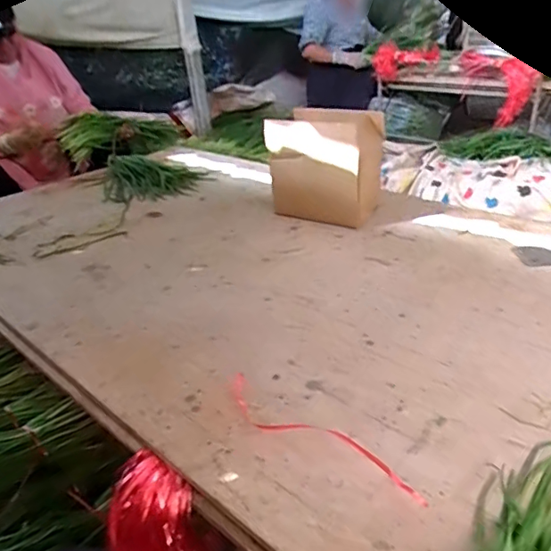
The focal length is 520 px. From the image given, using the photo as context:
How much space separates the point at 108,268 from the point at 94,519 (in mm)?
442

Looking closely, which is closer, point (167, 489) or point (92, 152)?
point (167, 489)

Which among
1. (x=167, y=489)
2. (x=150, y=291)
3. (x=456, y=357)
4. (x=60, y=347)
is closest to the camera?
(x=167, y=489)

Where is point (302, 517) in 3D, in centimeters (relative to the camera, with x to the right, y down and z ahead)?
(2.7, 24.4, 52.4)

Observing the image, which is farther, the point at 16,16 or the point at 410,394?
the point at 16,16

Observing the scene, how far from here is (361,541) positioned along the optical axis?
1.630 ft

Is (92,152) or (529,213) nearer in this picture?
(529,213)

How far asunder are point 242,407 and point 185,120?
2367 mm

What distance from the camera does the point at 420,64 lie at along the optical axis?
2364mm

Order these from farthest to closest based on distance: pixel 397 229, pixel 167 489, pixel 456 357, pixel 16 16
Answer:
pixel 16 16, pixel 397 229, pixel 456 357, pixel 167 489

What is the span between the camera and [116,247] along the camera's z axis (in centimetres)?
109.7

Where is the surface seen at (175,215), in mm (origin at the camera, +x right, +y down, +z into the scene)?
(-248, -149, 1283)

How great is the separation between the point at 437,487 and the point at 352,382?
189 mm

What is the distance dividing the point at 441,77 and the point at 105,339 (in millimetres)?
2148

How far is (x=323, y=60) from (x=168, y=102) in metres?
0.845

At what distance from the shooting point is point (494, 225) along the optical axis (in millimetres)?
1088

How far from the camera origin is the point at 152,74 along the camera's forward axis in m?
2.530

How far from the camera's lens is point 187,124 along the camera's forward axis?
109.06 inches

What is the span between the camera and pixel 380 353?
74.6 cm

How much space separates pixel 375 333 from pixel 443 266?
0.257 m

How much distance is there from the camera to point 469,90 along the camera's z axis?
2366 mm

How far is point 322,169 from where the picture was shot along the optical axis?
1103 mm

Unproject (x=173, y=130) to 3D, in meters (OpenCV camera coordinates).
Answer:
(-0.411, -0.583, 2.092)
